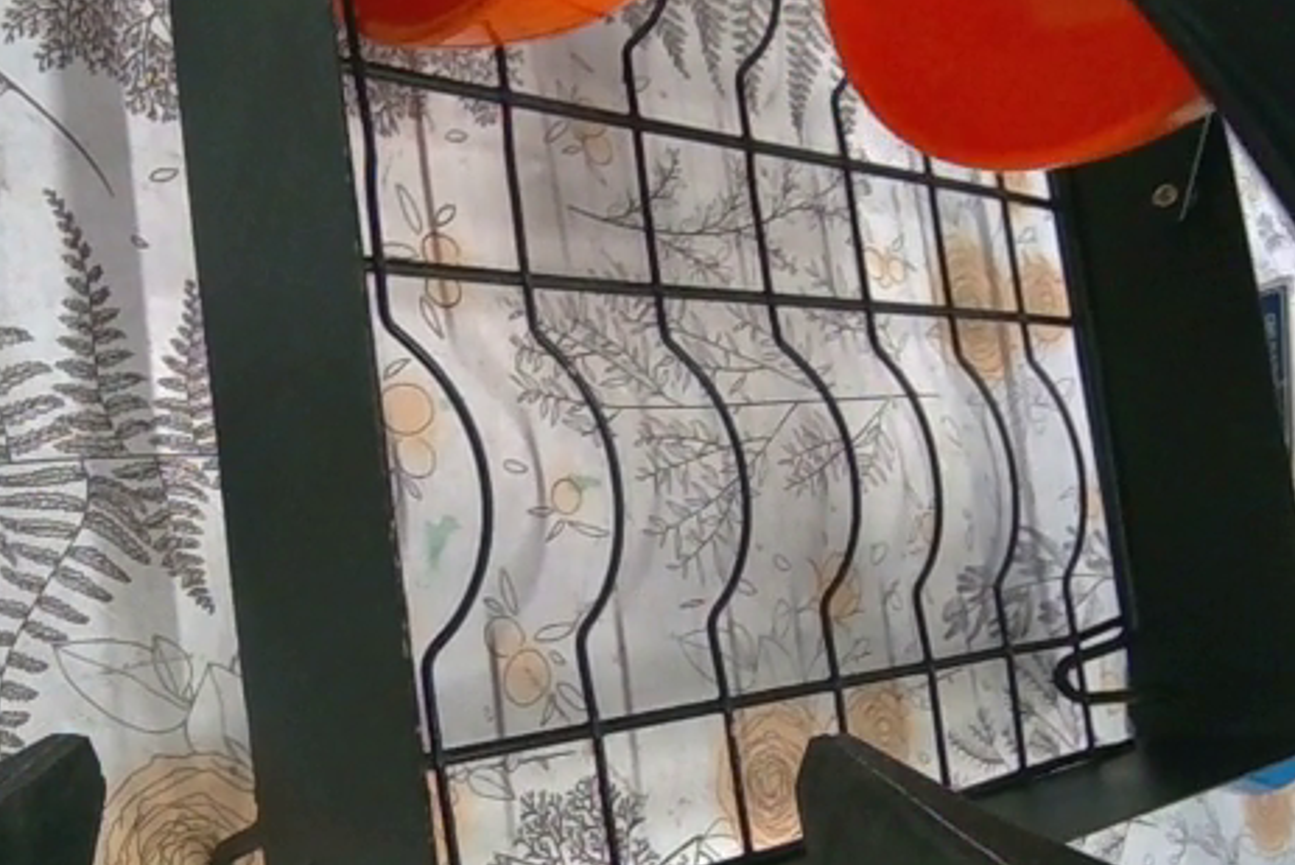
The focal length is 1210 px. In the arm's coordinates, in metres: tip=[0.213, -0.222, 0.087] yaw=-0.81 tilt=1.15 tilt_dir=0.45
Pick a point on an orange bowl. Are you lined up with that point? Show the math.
Orange bowl: at (1013, 71)
Going straight down, the gripper lands at: (384, 752)
Error right in the image: about 0.105 m
Error up in the image: about 0.122 m
Image right, in the arm's axes = (cos(yaw), sin(yaw)) = (cos(-0.81), sin(-0.81)) = (0.689, -0.724)
Image up, in the arm's axes = (-sin(yaw), cos(yaw)) = (0.724, 0.689)
Move = error right * image right + error up * image up = 0.105 * (0.689, -0.724) + 0.122 * (0.724, 0.689) = (0.161, 0.008) m
New position = tip + move = (0.213, -0.222) + (0.161, 0.008) = (0.374, -0.214) m
Length of the move = sqrt(0.161^2 + 0.008^2) = 0.161 m
Lined up (within 0.02 m)? 0.161 >= 0.02, so no
